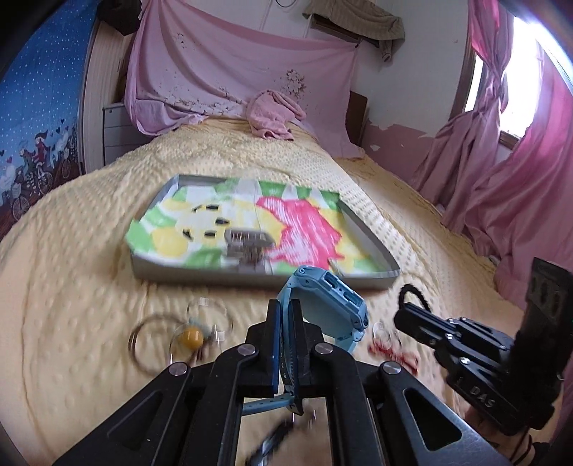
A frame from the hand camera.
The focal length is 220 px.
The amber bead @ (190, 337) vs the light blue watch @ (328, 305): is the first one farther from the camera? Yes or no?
yes

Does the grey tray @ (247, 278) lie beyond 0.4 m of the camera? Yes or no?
no

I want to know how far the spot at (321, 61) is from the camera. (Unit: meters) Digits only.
1.214

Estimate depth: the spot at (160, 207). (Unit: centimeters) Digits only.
29.1

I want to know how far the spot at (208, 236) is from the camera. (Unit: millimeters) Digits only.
290

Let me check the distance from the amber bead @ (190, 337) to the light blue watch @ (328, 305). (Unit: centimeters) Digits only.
10.8

